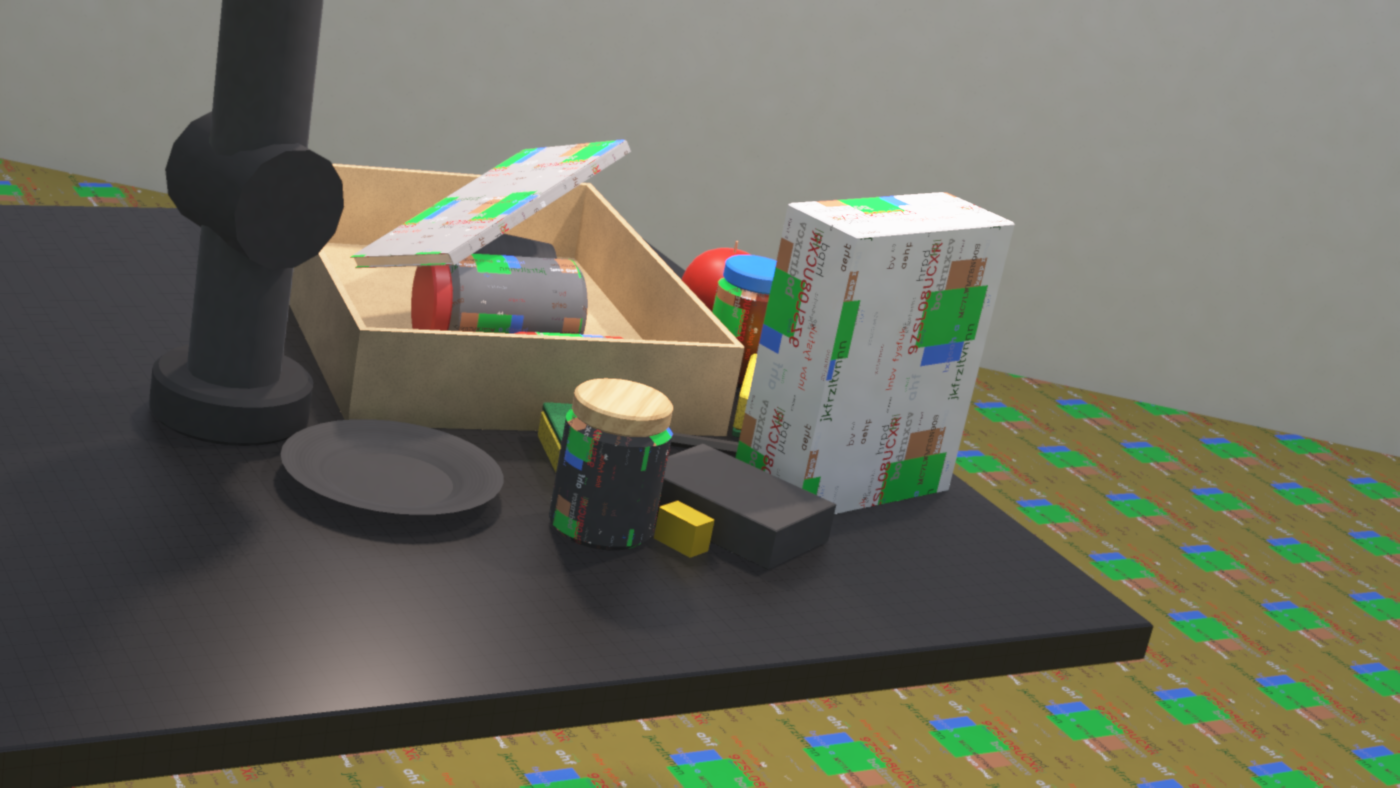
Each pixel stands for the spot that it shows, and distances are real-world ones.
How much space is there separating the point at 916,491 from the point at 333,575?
1.599 ft

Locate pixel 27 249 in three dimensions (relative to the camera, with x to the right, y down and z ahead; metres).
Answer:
(-0.556, -0.120, 1.745)

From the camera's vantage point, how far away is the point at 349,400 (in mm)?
1529

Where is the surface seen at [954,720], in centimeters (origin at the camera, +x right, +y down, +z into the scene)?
(33.5, 43.0, 277.9)

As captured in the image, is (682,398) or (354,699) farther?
(682,398)

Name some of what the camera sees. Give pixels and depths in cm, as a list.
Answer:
- block (683, 529): 143.2 cm

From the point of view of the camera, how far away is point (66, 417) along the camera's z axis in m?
1.457

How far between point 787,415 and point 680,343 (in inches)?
5.20

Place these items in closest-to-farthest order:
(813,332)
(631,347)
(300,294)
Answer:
1. (813,332)
2. (631,347)
3. (300,294)

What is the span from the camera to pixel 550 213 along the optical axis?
6.411 feet

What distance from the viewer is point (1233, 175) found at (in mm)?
3940

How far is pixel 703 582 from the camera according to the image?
140.2cm

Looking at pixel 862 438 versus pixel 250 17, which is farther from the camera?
pixel 862 438

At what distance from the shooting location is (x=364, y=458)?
4.840 feet

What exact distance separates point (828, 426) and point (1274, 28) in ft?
8.593

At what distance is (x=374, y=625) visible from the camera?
126.6 centimetres

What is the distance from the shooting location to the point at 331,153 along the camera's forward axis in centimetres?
412.5

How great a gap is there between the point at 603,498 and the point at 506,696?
21.3 centimetres
